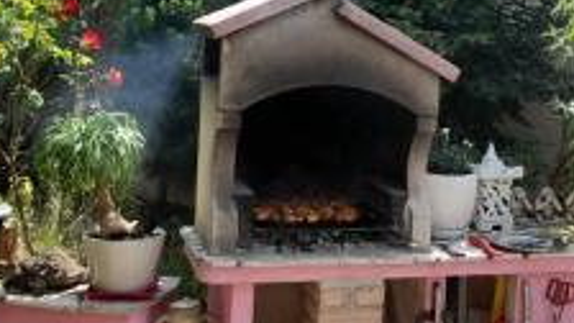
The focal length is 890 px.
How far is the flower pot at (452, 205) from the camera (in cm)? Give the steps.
Endpoints: (451, 173), (451, 238)
Actual size: about 36.2 cm
Apparent size = 238 - 173 = 65 px
Distance from the camera = focal length * actual size / apparent size = 890 * 36.2 / 65 = 495.7 cm
